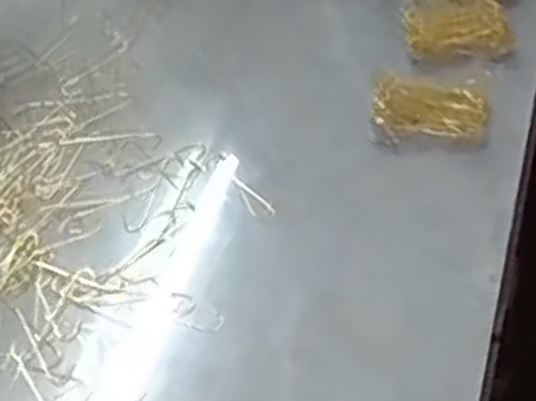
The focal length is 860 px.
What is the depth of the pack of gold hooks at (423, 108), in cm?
54.1
